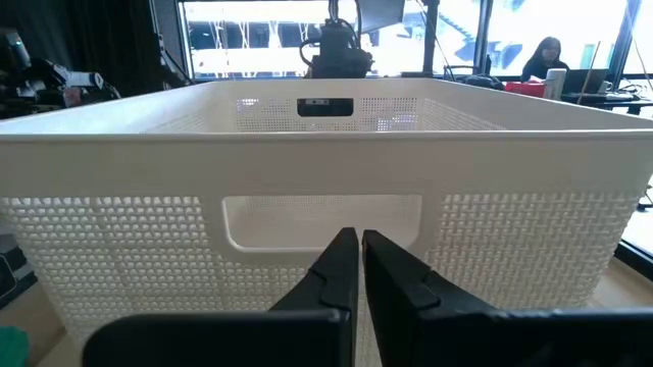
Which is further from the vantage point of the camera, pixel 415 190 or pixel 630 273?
pixel 630 273

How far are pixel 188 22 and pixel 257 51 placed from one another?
2.567 feet

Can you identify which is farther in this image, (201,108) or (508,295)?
(201,108)

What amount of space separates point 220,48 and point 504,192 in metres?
3.92

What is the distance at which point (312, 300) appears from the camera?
2.43 inches

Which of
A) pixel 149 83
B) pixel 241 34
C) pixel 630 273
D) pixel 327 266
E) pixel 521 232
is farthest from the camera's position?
pixel 241 34

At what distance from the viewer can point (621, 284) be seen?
0.37 m

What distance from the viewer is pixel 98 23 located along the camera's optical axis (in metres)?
2.37

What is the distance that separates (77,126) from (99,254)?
0.08 meters

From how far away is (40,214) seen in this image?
0.12 metres

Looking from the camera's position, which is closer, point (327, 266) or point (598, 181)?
point (327, 266)

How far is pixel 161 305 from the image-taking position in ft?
0.47

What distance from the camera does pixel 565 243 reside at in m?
0.14

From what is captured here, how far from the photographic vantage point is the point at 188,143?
11.0 centimetres

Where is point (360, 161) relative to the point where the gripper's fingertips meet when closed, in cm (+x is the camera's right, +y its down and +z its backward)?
(-0.1, -2.6, -0.6)

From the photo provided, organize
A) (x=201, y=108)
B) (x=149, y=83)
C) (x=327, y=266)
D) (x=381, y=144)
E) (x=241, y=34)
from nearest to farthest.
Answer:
(x=327, y=266) < (x=381, y=144) < (x=201, y=108) < (x=149, y=83) < (x=241, y=34)

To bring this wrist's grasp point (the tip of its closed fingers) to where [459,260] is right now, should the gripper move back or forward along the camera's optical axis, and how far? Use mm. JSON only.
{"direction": "forward", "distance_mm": 29}

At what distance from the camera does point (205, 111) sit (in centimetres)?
34.1

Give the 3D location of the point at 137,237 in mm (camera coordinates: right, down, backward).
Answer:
(-76, 21, -128)

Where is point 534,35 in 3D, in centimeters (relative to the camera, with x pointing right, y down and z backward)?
(202.6, -150.2, -330.5)

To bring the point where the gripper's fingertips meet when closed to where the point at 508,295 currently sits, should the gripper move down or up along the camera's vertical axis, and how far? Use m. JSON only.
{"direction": "down", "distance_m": 0.031}

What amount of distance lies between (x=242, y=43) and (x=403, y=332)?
3.88 meters

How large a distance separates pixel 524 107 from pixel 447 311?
186 millimetres

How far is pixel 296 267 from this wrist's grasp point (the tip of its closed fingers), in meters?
0.04

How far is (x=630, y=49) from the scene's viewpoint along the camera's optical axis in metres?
3.32

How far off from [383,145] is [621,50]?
453.0cm

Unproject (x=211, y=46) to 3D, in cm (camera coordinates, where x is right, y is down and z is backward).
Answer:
(-129.9, -147.7, -352.7)
